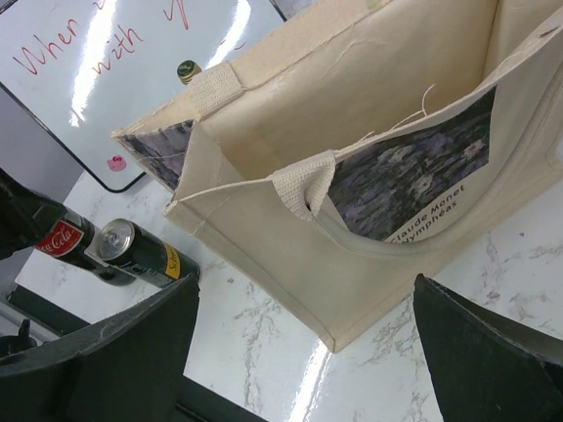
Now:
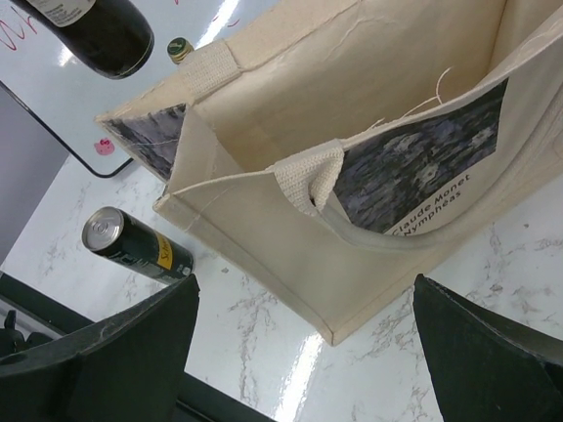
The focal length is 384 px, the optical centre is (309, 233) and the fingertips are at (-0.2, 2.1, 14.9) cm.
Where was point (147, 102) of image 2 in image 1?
[158, 118]
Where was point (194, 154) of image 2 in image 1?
[199, 165]
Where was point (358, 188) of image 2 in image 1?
[355, 197]
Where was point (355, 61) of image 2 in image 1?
[350, 79]
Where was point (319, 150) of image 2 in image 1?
[313, 160]
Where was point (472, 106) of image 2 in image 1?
[461, 119]
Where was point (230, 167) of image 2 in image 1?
[233, 177]
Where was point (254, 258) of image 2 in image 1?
[257, 263]
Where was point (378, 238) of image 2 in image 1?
[376, 245]
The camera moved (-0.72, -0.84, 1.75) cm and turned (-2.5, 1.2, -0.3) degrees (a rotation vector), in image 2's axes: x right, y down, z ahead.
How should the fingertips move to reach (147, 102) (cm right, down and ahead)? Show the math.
In image 1: (158, 118)
Lens distortion: small
Without the rotation = (158, 118) rotated by (2.5, -1.2, 0.3) degrees = (147, 98)
Parallax in y = 98 − 102 = -4 px, too small to triangulate
Depth by eye ≈ 26.9 cm
Right of the camera ≈ -11.5 cm
Down from the camera ≈ -9.3 cm
From the fingertips = (right, down, depth) − fingertips = (-11.5, -9.3, 26.9) − (-0.2, 2.1, 14.9) = (-11.3, -11.4, 12.0) cm
Between the fingers? no
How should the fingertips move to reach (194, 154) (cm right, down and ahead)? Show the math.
In image 1: (199, 165)
Lens distortion: small
Without the rotation = (199, 165) rotated by (2.5, -1.2, 0.3) degrees = (190, 146)
Parallax in y = 146 − 154 = -8 px, too small to triangulate
Depth by eye ≈ 22.8 cm
Right of the camera = (x − centre x) × depth / focal length = (194 − 309) × 22.8 / 384 = -6.8 cm
Down from the camera = (y − centre y) × depth / focal length = (154 − 233) × 22.8 / 384 = -4.7 cm
From the fingertips = (right, down, depth) − fingertips = (-6.8, -4.7, 22.8) − (-0.2, 2.1, 14.9) = (-6.6, -6.8, 7.9) cm
Between the fingers? no
